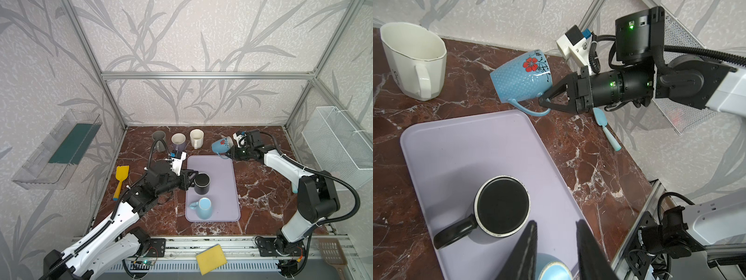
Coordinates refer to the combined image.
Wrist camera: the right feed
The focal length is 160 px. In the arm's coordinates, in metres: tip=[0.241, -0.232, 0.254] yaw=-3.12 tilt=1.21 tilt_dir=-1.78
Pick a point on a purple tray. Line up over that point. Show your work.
Purple tray: pixel (469, 145)
Going straight down, the gripper lands at: (479, 259)
Gap right in the image ≈ -0.072 m
Gap up in the image ≈ 0.186 m
Image right, in the arm's axes = (cos(yaw), sin(yaw)) = (cos(-3.12), sin(-3.12)) = (-1.000, -0.022)
Image up, in the arm's axes = (-sin(yaw), cos(yaw)) = (0.022, -1.000)
Move = gap right × image right + gap up × image up = -0.072 × (-1.000, -0.022) + 0.186 × (0.022, -1.000) = (0.076, -0.184) m
New position = tip + move = (0.241, -0.232) + (0.076, -0.184) = (0.317, -0.416) m
Distance to move = √(0.076² + (-0.184)²) = 0.199 m
Lined up before the move (within 0.02 m)? 0.199 ≥ 0.02, so no
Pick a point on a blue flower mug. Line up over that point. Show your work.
Blue flower mug: pixel (520, 77)
Going straight down, the gripper lands at: (479, 259)
Gap right in the image ≈ -0.027 m (as if seen from straight overhead; perspective puts the point's pixel right of the landing spot)
Gap up in the image ≈ 0.237 m
Image right, in the arm's axes = (cos(yaw), sin(yaw)) = (cos(-3.12), sin(-3.12)) = (-1.000, -0.022)
Image up, in the arm's axes = (-sin(yaw), cos(yaw)) = (0.022, -1.000)
Move = gap right × image right + gap up × image up = -0.027 × (-1.000, -0.022) + 0.237 × (0.022, -1.000) = (0.032, -0.236) m
New position = tip + move = (0.241, -0.232) + (0.032, -0.236) = (0.273, -0.468) m
Distance to move = √(0.032² + (-0.236)²) = 0.238 m
Lined up before the move (within 0.02 m)? 0.238 ≥ 0.02, so no
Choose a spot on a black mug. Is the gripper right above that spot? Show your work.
Black mug: pixel (502, 206)
Going straight down, the gripper lands at: (479, 259)
Gap right in the image ≈ 0.000 m
Gap up in the image ≈ 0.053 m
Image right, in the arm's axes = (cos(yaw), sin(yaw)) = (cos(-3.12), sin(-3.12)) = (-1.000, -0.022)
Image up, in the arm's axes = (-sin(yaw), cos(yaw)) = (0.022, -1.000)
Move = gap right × image right + gap up × image up = 0.000 × (-1.000, -0.022) + 0.053 × (0.022, -1.000) = (0.001, -0.053) m
New position = tip + move = (0.241, -0.232) + (0.001, -0.053) = (0.242, -0.285) m
Distance to move = √(0.001² + (-0.053)²) = 0.053 m
Lined up (within 0.02 m)? 0.053 ≥ 0.02, so no
